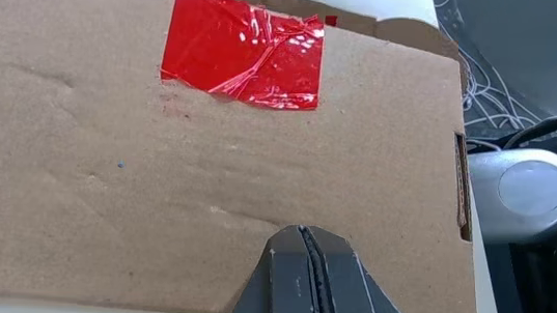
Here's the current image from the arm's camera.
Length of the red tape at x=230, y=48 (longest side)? The actual length of the red tape at x=230, y=48 is close to 4.4cm.
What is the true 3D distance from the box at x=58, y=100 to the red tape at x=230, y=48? The distance from the box at x=58, y=100 to the red tape at x=230, y=48 is 4.7cm.
